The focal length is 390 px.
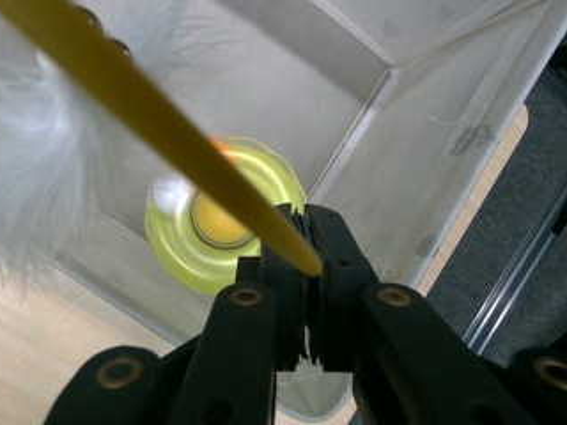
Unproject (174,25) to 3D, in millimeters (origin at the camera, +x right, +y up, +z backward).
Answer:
(-96, 164, -332)

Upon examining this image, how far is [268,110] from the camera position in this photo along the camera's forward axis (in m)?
0.353

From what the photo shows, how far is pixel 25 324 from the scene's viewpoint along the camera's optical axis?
1.035 feet

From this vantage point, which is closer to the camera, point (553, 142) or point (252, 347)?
point (252, 347)

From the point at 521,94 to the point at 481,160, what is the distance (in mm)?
37

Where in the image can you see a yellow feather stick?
[156,115]

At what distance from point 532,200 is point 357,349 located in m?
1.294

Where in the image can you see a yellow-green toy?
[227, 220]

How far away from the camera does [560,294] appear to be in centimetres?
118.9

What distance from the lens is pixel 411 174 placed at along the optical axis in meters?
0.234

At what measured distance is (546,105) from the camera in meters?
1.162

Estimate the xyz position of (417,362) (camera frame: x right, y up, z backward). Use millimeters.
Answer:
(19, -22, -57)

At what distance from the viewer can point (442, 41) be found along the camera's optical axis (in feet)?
1.019

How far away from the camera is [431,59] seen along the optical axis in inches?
12.61

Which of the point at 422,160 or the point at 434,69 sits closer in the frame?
the point at 422,160

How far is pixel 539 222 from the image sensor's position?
1.165m

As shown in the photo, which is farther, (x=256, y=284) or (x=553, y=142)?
(x=553, y=142)

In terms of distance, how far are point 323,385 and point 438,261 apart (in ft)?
0.851
